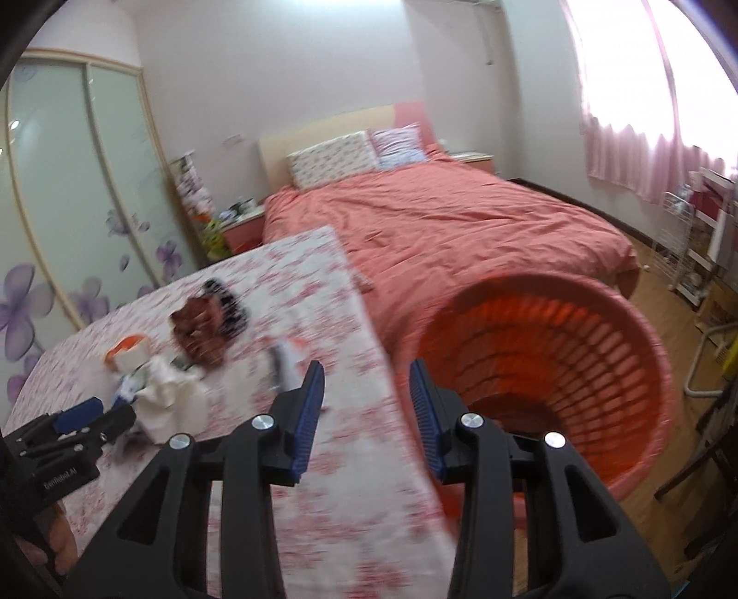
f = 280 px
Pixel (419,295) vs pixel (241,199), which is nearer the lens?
pixel (419,295)

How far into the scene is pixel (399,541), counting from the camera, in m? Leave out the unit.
0.12

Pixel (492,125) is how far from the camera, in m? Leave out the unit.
2.34

